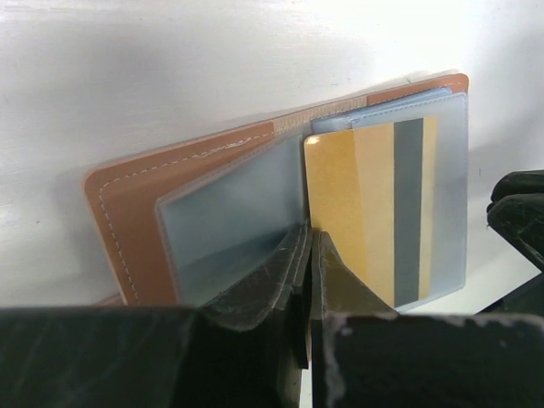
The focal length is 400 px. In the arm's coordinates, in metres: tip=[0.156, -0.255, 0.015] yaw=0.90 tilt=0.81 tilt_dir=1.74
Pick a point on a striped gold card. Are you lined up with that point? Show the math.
Striped gold card: at (369, 163)
Spot straight below the gripper: (300, 229)
Gap right in the image ≈ 0.023 m
Gap up in the image ≈ 0.026 m
Image right, in the arm's axes = (cos(yaw), sin(yaw)) = (cos(0.90), sin(0.90)) = (0.622, 0.783)
Image up, in the arm's axes = (-sin(yaw), cos(yaw)) = (-0.783, 0.622)
Move = gap right × image right + gap up × image up = 0.023 × (0.622, 0.783) + 0.026 × (-0.783, 0.622) = (-0.006, 0.034) m
New position = tip + move = (0.156, -0.255) + (-0.006, 0.034) = (0.150, -0.221) m
Distance to move = √((-0.006)² + 0.034²) = 0.035 m
Lined up (within 0.02 m)? 0.035 ≥ 0.02, so no
